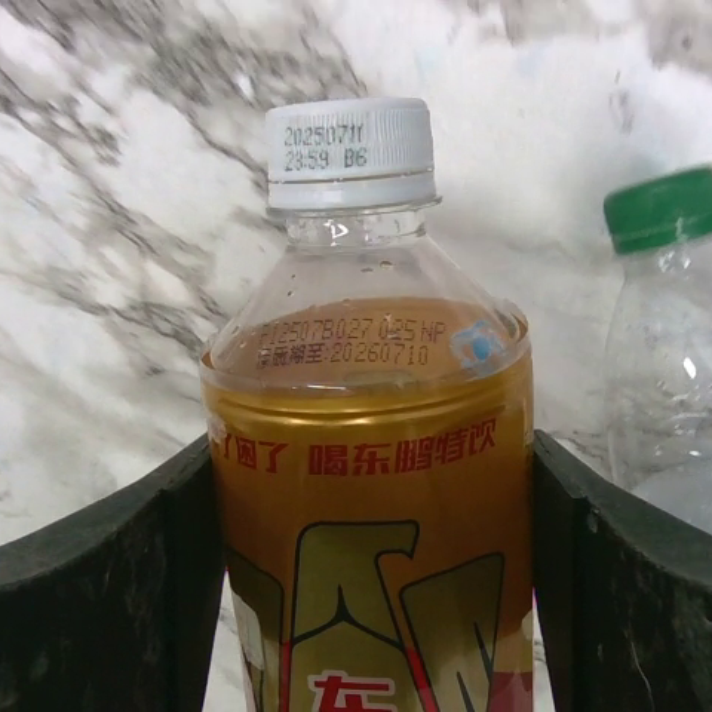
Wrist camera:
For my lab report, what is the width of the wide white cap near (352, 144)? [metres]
0.017 m
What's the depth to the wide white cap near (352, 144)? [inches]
4.2 in
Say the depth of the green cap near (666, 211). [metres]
0.172 m
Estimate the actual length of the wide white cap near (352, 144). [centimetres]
2.8 cm
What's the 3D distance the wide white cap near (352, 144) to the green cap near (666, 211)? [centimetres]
10.3 cm
